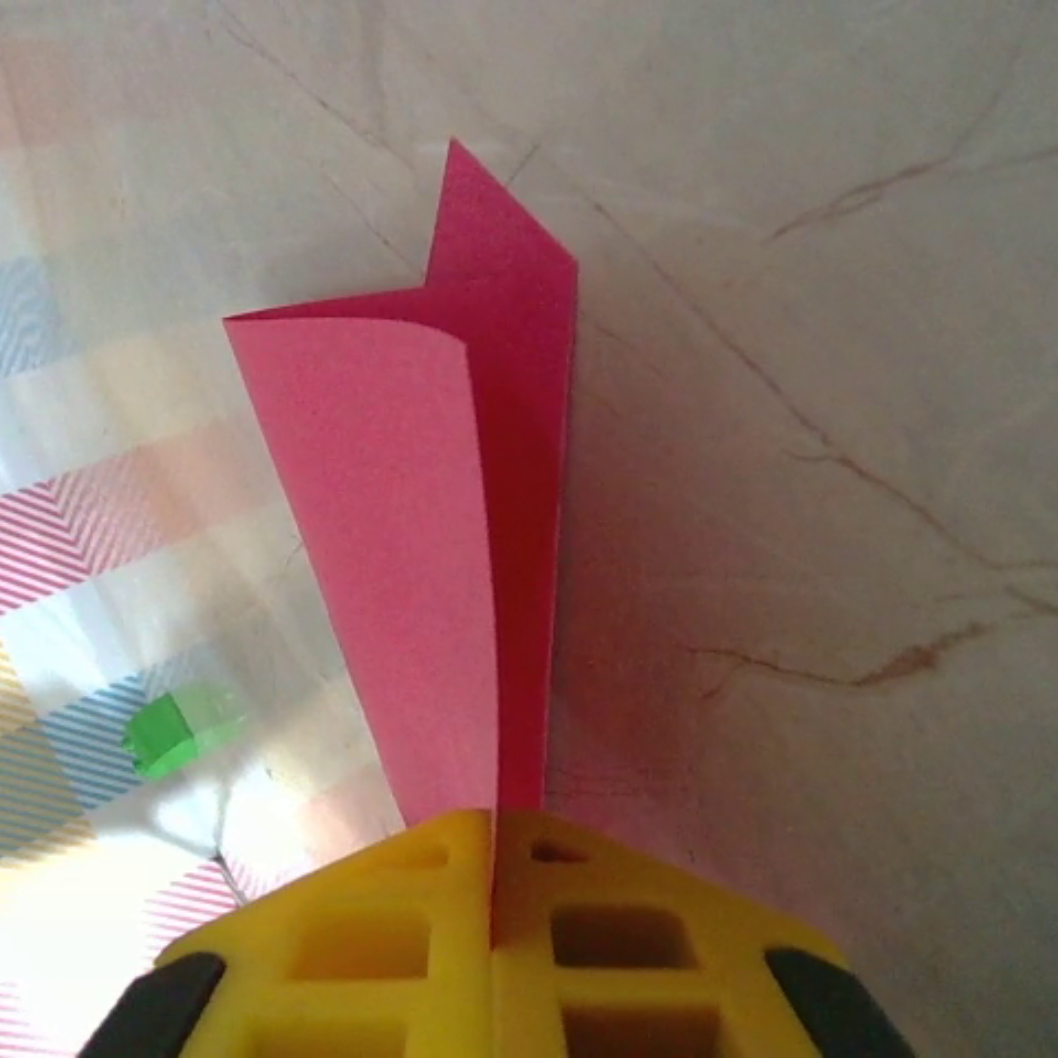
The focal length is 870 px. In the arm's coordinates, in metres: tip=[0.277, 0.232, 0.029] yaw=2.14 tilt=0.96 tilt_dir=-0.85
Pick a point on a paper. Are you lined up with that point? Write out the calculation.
Paper: at (411, 406)
Where the gripper would land, going straight down: (621, 776)
Gap right in the image ≈ -0.031 m
Gap up in the image ≈ 0.039 m
Image right, in the arm's axes = (cos(yaw), sin(yaw)) = (cos(2.14), sin(2.14)) = (-0.539, 0.842)
Image up, in the arm's axes = (-sin(yaw), cos(yaw)) = (-0.842, -0.539)
Move = gap right × image right + gap up × image up = -0.031 × (-0.539, 0.842) + 0.039 × (-0.842, -0.539) = (-0.016, -0.047) m
New position = tip + move = (0.277, 0.232) + (-0.016, -0.047) = (0.261, 0.185) m
Distance to move = √((-0.016)² + (-0.047)²) = 0.050 m
Lined up (within 0.02 m)? 0.050 ≥ 0.02, so no
